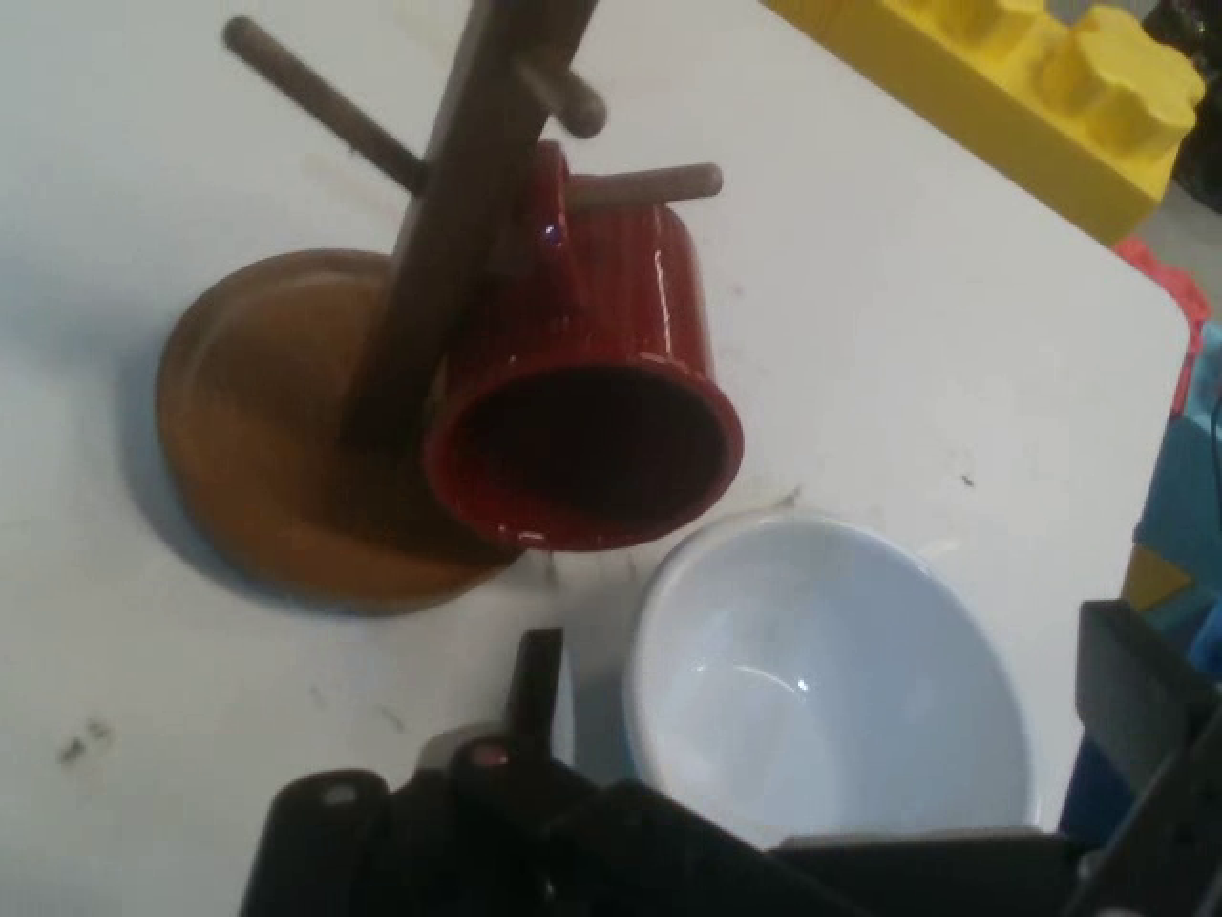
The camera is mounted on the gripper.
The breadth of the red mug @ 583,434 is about 9.2 cm.
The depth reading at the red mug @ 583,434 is 41.3 cm.
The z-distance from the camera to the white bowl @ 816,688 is 42.7 cm.
